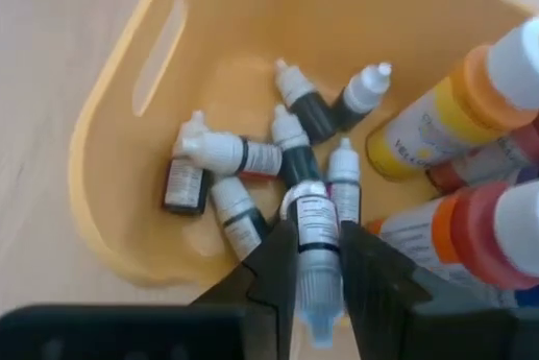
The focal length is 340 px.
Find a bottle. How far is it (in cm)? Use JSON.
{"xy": [515, 74], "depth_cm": 10.8}
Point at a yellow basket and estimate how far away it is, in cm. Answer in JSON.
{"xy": [332, 36], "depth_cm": 17.1}
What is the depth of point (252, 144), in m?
0.149
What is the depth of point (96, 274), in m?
0.140
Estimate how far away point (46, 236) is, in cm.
13.9
